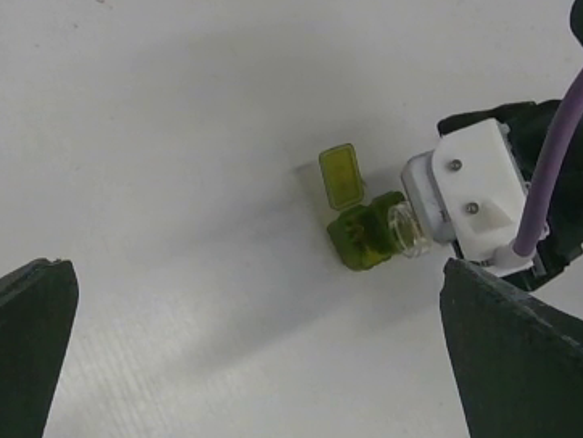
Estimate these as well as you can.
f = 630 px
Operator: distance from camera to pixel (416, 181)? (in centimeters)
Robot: That's 28.5 centimeters.
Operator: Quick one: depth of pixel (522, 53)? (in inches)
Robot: 23.5 inches from the camera.
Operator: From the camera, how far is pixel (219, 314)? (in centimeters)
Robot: The camera is 38.1 centimeters from pixel (219, 314).
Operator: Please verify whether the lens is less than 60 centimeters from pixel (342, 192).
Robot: yes
